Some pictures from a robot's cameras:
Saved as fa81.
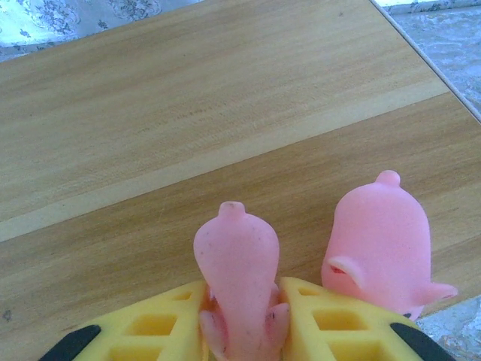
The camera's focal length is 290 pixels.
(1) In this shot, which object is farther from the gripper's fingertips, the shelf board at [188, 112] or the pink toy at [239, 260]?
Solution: the shelf board
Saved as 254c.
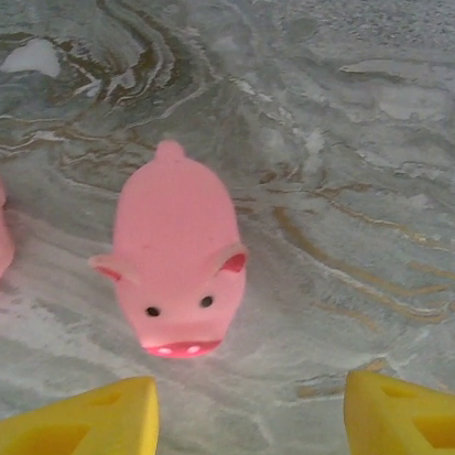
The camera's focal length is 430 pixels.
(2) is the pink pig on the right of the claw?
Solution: no
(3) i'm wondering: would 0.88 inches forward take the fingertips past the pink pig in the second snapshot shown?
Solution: yes
